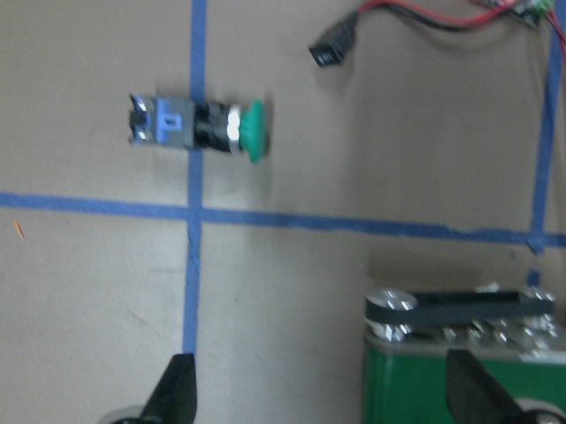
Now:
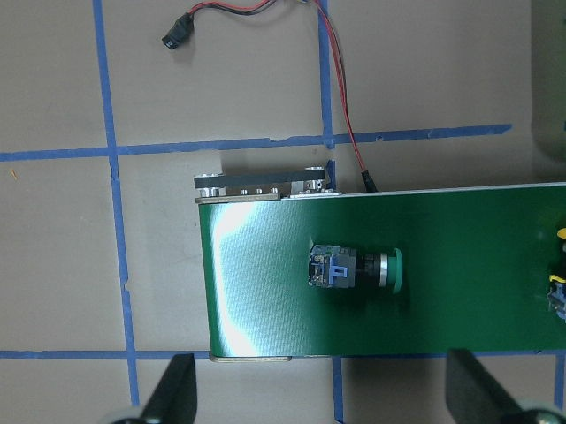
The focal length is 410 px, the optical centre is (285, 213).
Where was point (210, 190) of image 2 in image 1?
[393, 328]
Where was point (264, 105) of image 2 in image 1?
[450, 176]
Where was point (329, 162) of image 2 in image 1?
[533, 275]
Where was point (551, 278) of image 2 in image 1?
out of view
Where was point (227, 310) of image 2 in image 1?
out of view
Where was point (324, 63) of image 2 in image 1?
[549, 125]
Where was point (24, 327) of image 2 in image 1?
out of view
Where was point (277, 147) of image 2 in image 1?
[458, 242]
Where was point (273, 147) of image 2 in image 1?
[452, 241]
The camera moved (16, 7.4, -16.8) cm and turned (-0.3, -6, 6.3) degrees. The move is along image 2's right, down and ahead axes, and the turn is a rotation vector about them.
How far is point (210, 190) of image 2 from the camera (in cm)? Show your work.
In image 1: (393, 328)
Lens distortion: small
With the camera's turn undone = (393, 328) rotated by (0.3, 6, -6.3) degrees = (453, 314)
Shift in x = 453 − 210 = 243 px
Pixels from centre = 453 − 285 = 168 px
Depth = (focal length × move right − pixels from centre × move ahead) ÷ shift = (410 × 16 − 168 × (-16.8)) ÷ 243 = (6560 − (-2822.4)) ÷ 243 = 9382.4 ÷ 243 = 38.6 cm
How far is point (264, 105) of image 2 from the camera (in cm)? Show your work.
In image 1: (450, 176)
Lens distortion: small
With the camera's turn undone = (450, 176) rotated by (0.3, 6, -6.3) degrees = (497, 151)
Shift in x = 497 − 264 = 233 px
Pixels from centre = 497 − 285 = 212 px
Depth = (focal length × move right − pixels from centre × move ahead) ÷ shift = (410 × 16 − 212 × (-16.8)) ÷ 233 = (6560 − (-3561.6)) ÷ 233 = 10121.6 ÷ 233 = 43.4 cm
